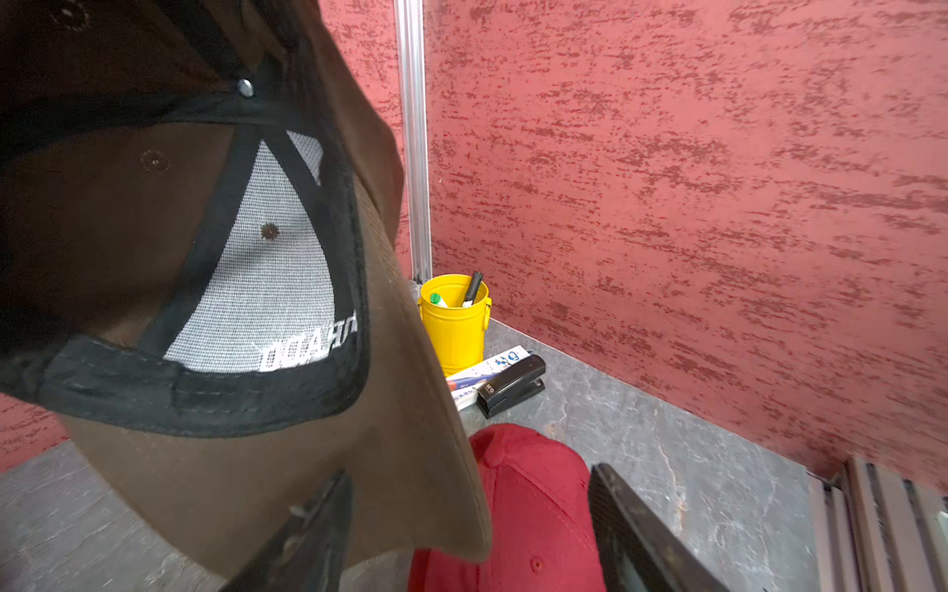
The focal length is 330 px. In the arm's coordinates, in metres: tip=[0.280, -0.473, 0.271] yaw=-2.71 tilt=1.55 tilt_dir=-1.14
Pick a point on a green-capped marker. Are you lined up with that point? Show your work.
Green-capped marker: at (437, 299)
Going straight down, the gripper lands: below the picture
Error right in the picture ≈ -0.038 m
Error up in the picture ≈ 0.335 m
Picture right, in the arm's axes = (cos(yaw), sin(yaw)) = (cos(-2.71), sin(-2.71)) = (-0.908, -0.418)
Picture up, in the arm's axes = (-sin(yaw), cos(yaw)) = (0.418, -0.908)
Move = error right · picture right + error up · picture up = -0.038 · (-0.908, -0.418) + 0.335 · (0.418, -0.908) = (0.175, -0.288) m
Goal = tip + move = (0.280, -0.473) + (0.175, -0.288) = (0.455, -0.761) m
Length of the move = √(0.175² + (-0.288)²) = 0.337 m
Lined up (within 0.02 m)? 0.337 ≥ 0.02, so no
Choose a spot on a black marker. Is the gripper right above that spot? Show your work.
Black marker: at (472, 286)
Going straight down, the gripper lands: below the picture
Error right in the picture ≈ 0.010 m
Error up in the picture ≈ 0.375 m
Picture right, in the arm's axes = (cos(yaw), sin(yaw)) = (cos(-2.71), sin(-2.71)) = (-0.908, -0.418)
Picture up, in the arm's axes = (-sin(yaw), cos(yaw)) = (0.418, -0.908)
Move = error right · picture right + error up · picture up = 0.010 · (-0.908, -0.418) + 0.375 · (0.418, -0.908) = (0.148, -0.345) m
Goal = tip + move = (0.280, -0.473) + (0.148, -0.345) = (0.428, -0.818) m
Length of the move = √(0.148² + (-0.345)²) = 0.375 m
Lined up (within 0.02 m)? 0.375 ≥ 0.02, so no
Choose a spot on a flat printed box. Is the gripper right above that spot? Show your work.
Flat printed box: at (487, 366)
Going straight down, the gripper lands: below the picture
Error right in the picture ≈ 0.035 m
Error up in the picture ≈ 0.327 m
Picture right, in the arm's axes = (cos(yaw), sin(yaw)) = (cos(-2.71), sin(-2.71)) = (-0.908, -0.418)
Picture up, in the arm's axes = (-sin(yaw), cos(yaw)) = (0.418, -0.908)
Move = error right · picture right + error up · picture up = 0.035 · (-0.908, -0.418) + 0.327 · (0.418, -0.908) = (0.105, -0.312) m
Goal = tip + move = (0.280, -0.473) + (0.105, -0.312) = (0.385, -0.785) m
Length of the move = √(0.105² + (-0.312)²) = 0.329 m
Lined up (within 0.02 m)? 0.329 ≥ 0.02, so no
